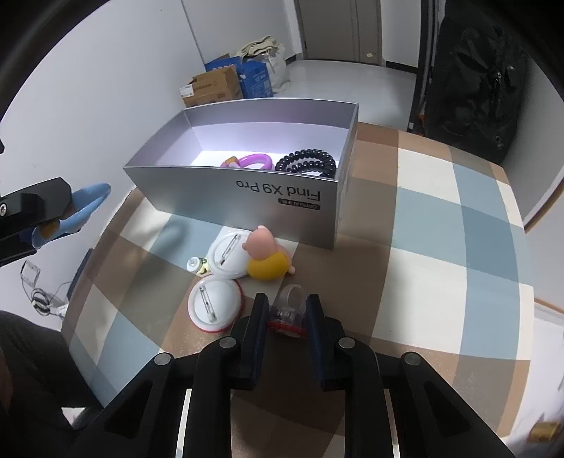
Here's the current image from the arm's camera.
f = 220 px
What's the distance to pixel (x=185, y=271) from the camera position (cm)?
Maybe 15.4 centimeters.
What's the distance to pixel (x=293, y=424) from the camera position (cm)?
Maybe 9.2 centimeters.
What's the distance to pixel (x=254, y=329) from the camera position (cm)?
Maybe 8.7 centimeters.
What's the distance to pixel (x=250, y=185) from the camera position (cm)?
Maybe 11.4 centimeters.
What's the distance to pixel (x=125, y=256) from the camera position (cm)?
Maybe 17.1 centimeters.
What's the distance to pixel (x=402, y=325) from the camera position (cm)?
Maybe 11.2 centimeters.
